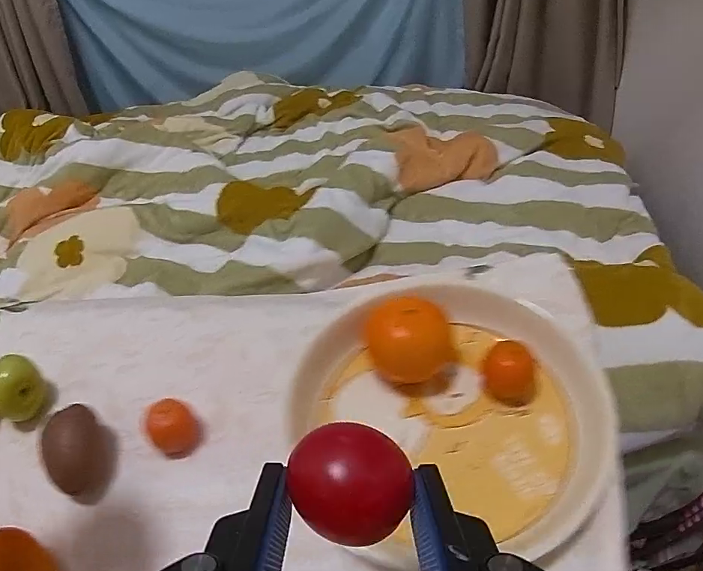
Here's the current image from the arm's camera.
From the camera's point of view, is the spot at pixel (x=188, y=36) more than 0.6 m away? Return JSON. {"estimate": true}
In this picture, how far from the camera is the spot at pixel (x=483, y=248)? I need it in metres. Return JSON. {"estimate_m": 0.673}
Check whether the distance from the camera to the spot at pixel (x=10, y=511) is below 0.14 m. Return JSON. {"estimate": false}
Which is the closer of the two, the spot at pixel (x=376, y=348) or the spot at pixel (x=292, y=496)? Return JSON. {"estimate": "spot at pixel (x=292, y=496)"}
